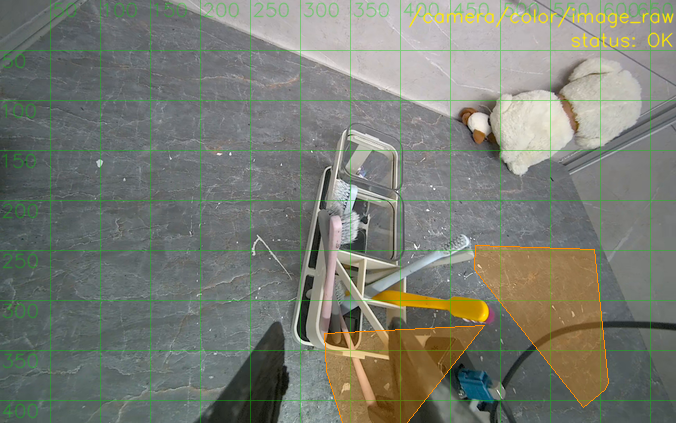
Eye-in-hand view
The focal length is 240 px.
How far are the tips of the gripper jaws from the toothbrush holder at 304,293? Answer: 0.198 m
